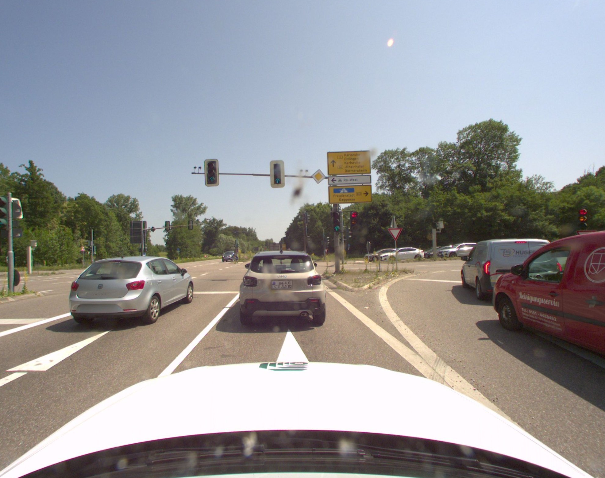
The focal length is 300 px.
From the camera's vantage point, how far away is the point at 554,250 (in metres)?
5.19

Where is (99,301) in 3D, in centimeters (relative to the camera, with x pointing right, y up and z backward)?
(-388, -118, -533)

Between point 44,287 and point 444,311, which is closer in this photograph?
point 444,311

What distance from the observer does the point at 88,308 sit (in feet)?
17.1

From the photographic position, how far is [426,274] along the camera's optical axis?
55.6 ft

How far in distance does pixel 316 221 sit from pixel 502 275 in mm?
65602

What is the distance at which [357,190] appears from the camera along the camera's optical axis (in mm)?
16961

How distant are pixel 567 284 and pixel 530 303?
0.86 meters

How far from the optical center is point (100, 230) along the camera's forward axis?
73.9 meters

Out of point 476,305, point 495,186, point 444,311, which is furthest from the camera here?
point 495,186

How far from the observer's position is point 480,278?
9.04m

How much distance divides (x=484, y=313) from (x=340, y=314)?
3353mm

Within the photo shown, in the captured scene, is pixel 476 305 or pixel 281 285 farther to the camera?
pixel 476 305

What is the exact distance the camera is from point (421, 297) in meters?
9.61

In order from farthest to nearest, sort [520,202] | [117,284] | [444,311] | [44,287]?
1. [520,202]
2. [44,287]
3. [444,311]
4. [117,284]

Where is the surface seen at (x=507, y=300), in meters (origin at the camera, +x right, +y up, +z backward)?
(3.84, -1.16, -5.92)

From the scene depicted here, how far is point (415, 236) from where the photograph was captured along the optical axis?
5334 centimetres

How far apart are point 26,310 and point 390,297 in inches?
407

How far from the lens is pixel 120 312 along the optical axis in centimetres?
543

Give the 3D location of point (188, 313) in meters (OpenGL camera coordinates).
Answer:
(-2.84, -1.84, -7.13)

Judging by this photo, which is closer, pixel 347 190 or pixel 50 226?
pixel 347 190

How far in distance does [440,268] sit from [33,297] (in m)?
21.7

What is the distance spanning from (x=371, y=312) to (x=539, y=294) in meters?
3.26
